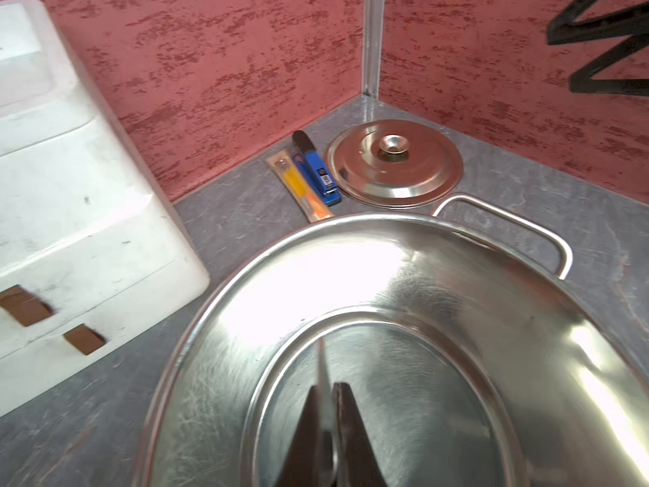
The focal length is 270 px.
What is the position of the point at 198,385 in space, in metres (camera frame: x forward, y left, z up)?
(0.181, 0.082, -0.087)

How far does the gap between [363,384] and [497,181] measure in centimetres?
40.6

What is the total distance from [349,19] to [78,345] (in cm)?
73.6

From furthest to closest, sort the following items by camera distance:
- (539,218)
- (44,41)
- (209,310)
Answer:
1. (539,218)
2. (44,41)
3. (209,310)

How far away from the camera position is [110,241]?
0.267 m

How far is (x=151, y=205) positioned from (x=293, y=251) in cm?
16.6

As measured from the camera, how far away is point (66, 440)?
11.42 inches

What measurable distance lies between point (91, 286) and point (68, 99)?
0.167 meters

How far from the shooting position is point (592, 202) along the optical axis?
0.434 metres

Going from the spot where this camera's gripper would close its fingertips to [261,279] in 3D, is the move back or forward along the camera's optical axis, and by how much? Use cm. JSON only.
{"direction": "forward", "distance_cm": 11.8}

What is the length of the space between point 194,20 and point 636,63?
67.0cm

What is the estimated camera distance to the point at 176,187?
524 mm

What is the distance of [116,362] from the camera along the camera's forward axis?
1.100 feet

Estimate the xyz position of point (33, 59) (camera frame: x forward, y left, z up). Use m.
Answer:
(0.270, 0.282, 0.167)

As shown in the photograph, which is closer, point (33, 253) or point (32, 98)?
point (32, 98)

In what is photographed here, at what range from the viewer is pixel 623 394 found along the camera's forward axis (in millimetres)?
150

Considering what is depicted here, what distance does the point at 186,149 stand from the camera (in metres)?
0.505

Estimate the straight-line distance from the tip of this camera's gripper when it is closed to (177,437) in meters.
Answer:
0.120

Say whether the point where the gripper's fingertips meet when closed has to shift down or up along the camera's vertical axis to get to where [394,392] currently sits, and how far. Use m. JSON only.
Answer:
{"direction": "down", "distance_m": 0.099}

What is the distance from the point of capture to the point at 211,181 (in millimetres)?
542

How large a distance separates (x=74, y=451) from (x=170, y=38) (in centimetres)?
49.9

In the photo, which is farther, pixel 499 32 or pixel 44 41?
pixel 499 32

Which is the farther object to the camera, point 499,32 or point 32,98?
point 499,32

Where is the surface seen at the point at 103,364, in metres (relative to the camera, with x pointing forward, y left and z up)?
(0.335, 0.265, -0.136)

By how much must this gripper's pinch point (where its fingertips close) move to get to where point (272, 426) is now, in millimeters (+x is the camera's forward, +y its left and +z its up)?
(185, 54, -125)

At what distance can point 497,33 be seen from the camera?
503 millimetres

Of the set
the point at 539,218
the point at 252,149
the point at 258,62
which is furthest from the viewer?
the point at 252,149
